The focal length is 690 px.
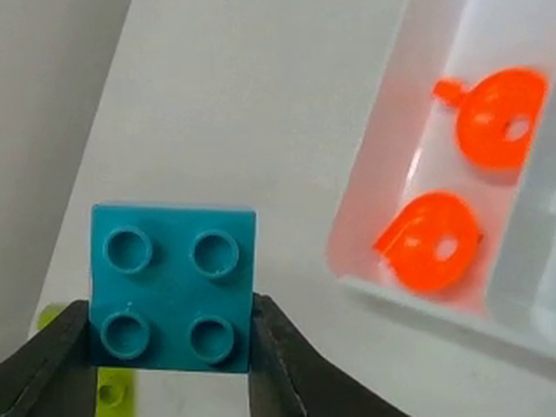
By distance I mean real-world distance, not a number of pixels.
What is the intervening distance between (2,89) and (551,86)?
58.2cm

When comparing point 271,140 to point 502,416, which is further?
point 271,140

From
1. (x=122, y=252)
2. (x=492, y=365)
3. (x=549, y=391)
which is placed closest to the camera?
(x=122, y=252)

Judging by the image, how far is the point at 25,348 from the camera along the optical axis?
108 mm

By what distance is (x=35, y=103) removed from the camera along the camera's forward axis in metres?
0.72

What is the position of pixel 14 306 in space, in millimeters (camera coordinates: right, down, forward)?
(-291, 108, 732)

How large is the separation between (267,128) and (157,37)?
0.728ft

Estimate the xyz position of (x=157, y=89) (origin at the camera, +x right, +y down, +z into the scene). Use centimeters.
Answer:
(-10.8, -10.6, 61.1)

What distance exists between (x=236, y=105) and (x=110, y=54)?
32.5cm

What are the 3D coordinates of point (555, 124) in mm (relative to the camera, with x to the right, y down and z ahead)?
(108, -33, 284)

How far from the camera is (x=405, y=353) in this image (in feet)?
1.12

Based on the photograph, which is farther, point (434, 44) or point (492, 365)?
point (434, 44)

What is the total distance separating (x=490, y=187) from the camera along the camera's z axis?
33.2cm

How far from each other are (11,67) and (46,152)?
98 mm

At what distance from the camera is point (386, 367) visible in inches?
13.71

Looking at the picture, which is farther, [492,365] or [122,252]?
[492,365]

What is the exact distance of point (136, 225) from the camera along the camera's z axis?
5.12 inches

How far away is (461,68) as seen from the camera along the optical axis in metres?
0.36

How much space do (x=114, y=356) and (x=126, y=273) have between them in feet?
0.05

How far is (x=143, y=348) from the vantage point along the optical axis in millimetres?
127

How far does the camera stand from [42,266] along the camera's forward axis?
748 mm

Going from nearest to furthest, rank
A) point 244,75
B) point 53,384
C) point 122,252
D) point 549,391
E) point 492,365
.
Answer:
point 53,384, point 122,252, point 549,391, point 492,365, point 244,75

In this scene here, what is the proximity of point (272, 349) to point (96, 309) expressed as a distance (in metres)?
0.04
